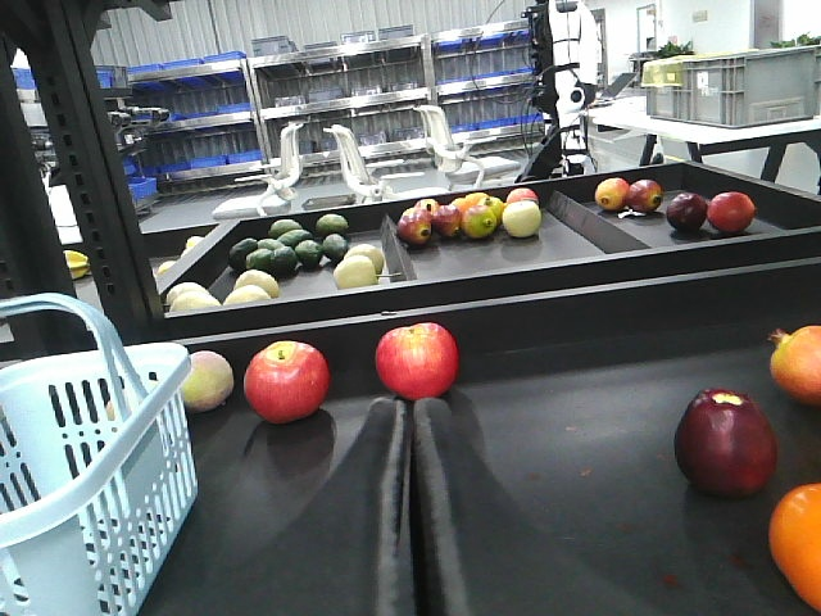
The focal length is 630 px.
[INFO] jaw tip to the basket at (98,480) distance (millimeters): 363
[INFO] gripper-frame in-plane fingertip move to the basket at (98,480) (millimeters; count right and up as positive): (-196, -190)
